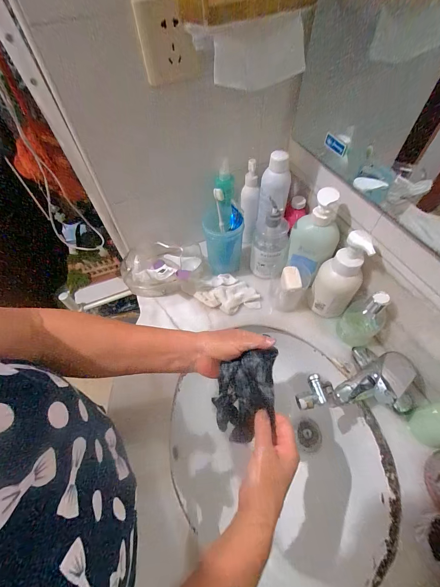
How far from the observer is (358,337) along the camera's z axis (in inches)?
19.88

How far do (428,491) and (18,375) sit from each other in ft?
1.759

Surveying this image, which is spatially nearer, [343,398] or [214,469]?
[343,398]

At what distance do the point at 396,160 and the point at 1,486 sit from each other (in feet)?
3.400

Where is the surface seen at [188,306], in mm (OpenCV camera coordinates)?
(-71, 28, 584)

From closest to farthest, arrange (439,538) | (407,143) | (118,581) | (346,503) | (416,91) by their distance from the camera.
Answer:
(118,581) < (439,538) < (346,503) < (416,91) < (407,143)

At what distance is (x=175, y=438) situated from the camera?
1.487ft

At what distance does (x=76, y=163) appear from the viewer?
612mm

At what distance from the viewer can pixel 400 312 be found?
0.441 m

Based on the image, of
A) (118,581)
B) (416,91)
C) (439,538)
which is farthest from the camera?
(416,91)

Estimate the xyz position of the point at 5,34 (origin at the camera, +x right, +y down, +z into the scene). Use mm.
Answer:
(-362, -436, 433)

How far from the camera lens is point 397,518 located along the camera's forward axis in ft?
1.230

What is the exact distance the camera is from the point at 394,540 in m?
0.362

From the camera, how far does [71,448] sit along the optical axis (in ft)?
0.773

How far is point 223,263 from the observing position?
2.059 feet

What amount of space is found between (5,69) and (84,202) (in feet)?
0.942

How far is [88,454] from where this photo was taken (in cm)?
25.7

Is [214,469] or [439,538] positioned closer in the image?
[439,538]

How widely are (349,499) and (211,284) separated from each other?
0.488 m

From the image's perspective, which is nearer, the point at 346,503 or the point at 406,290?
the point at 406,290

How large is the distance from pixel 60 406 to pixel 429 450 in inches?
20.31

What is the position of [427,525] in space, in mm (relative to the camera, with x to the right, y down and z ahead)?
(282, 316, 350)

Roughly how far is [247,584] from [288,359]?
0.400 meters
